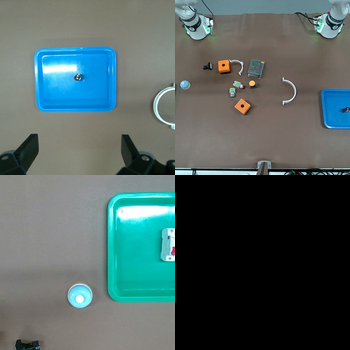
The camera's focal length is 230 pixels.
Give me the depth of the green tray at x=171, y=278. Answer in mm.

600 millimeters

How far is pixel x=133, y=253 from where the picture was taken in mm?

594 millimeters

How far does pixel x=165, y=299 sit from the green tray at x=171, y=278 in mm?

60 millimeters

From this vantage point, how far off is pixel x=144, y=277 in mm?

600 millimeters

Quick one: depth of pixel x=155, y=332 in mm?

619 millimeters

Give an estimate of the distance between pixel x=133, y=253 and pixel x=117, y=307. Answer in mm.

148 millimeters

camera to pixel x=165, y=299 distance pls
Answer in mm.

582 millimeters

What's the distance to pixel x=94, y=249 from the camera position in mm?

594 millimeters

